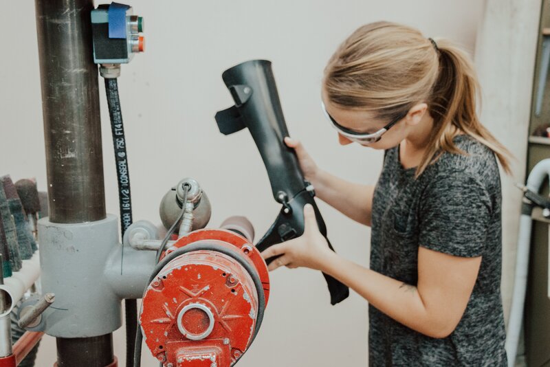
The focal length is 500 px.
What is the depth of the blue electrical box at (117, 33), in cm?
74.3
